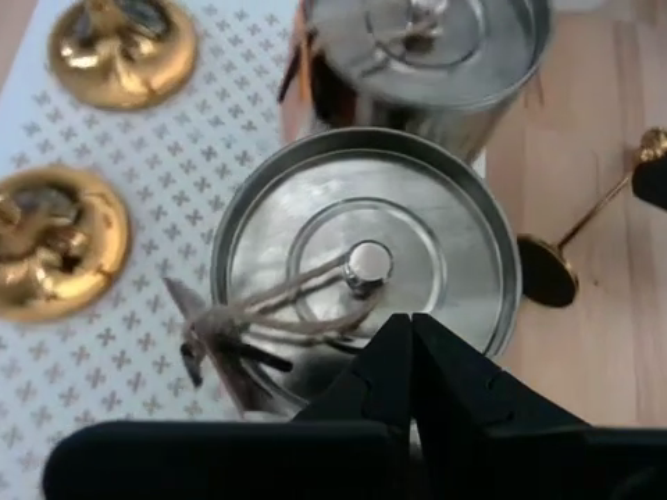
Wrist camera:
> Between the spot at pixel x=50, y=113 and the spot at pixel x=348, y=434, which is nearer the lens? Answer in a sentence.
Weighing the spot at pixel x=348, y=434 against the spot at pixel x=50, y=113 for camera distance, the nearer is the spot at pixel x=348, y=434.
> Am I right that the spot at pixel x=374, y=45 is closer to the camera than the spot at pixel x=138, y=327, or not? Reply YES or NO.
YES
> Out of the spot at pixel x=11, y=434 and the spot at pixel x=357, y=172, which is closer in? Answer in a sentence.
Comparing the spot at pixel x=11, y=434 and the spot at pixel x=357, y=172, the smaller distance from the camera belongs to the spot at pixel x=357, y=172.
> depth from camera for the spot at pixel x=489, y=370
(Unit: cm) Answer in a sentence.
The estimated depth of the spot at pixel x=489, y=370 from the camera is 7.3 cm.
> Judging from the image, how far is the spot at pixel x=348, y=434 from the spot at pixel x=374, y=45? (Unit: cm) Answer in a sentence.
Measured in 3D, the distance from the spot at pixel x=348, y=434 to the spot at pixel x=374, y=45 is 12.3 cm.
